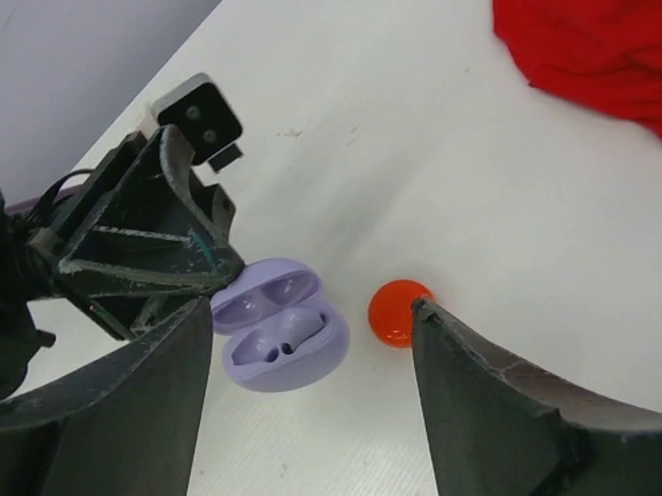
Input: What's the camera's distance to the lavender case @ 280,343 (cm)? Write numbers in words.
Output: nineteen centimetres
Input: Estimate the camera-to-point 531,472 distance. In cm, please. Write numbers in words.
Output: seven centimetres
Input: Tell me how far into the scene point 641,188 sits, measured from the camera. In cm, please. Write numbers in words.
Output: thirty-six centimetres
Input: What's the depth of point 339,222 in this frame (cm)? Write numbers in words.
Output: forty-four centimetres
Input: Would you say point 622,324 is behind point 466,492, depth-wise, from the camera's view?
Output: yes
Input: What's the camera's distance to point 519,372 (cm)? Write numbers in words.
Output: nine centimetres
